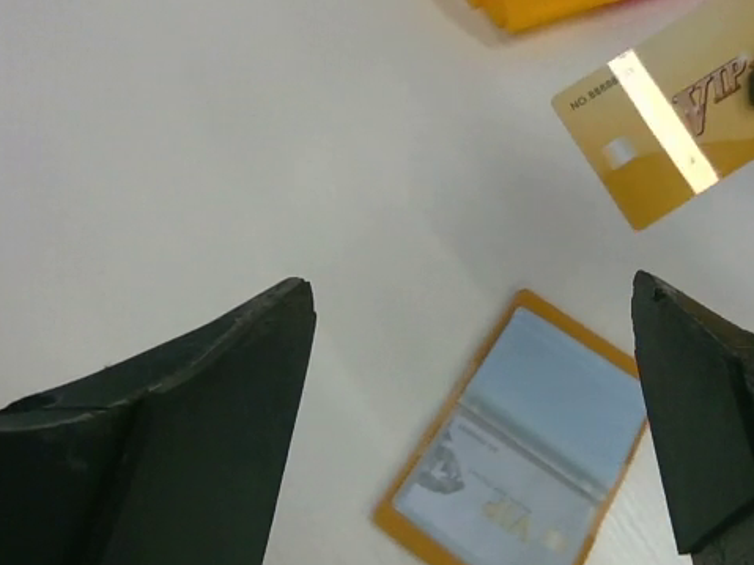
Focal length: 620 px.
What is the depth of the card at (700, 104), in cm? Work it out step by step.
Physical size ≈ 5.2 cm
Edge pixels: (657, 35), (740, 166)
Apparent size = √((740 - 657)² + (166 - 35)²) = 155 px
Distance from the camera = focal length · physical size / apparent size = 620 · 5.2 / 155 = 20.8 cm
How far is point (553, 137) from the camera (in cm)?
45.6
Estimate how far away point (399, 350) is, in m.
0.358
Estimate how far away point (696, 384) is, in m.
0.104
